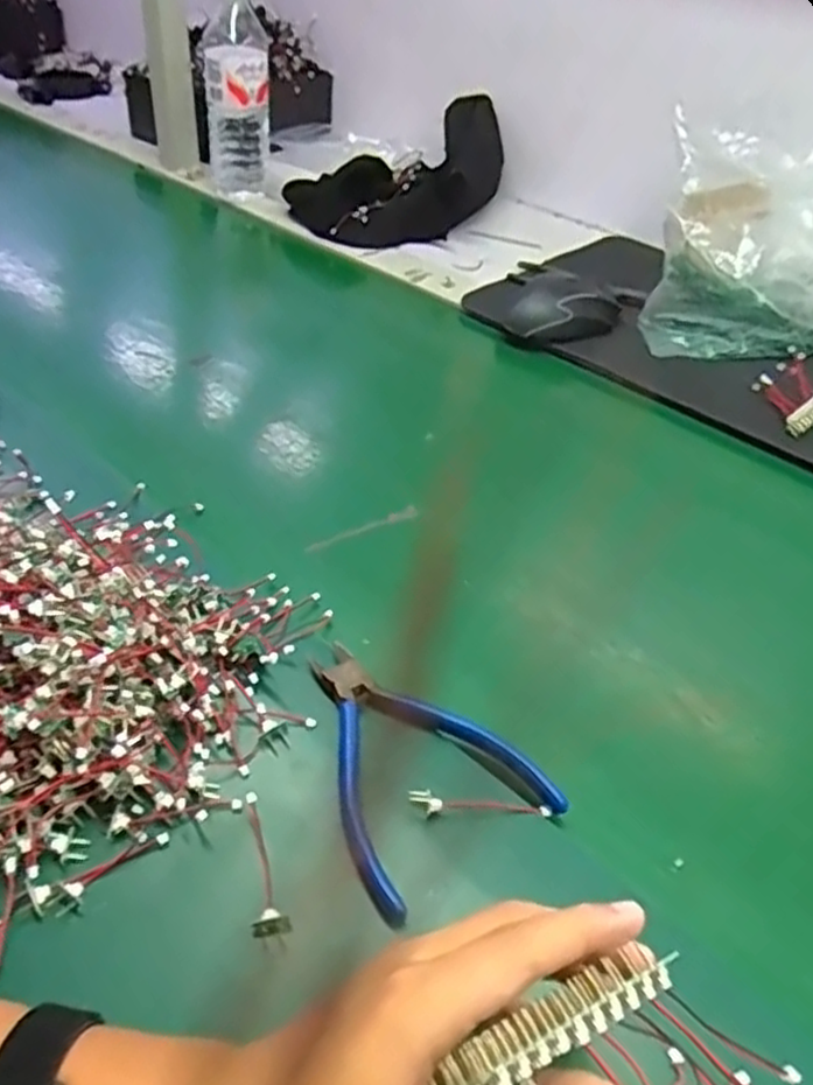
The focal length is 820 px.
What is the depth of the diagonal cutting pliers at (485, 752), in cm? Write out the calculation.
Edges: (312, 665), (568, 809)
Physical size across the line of sight ≈ 14.5 cm
Size in the image = √((568 − 312)² + (809 − 665)²) = 294 px
Depth = focal length × physical size ÷ size in the image = 820 × 14.5 ÷ 294 = 40.4 cm
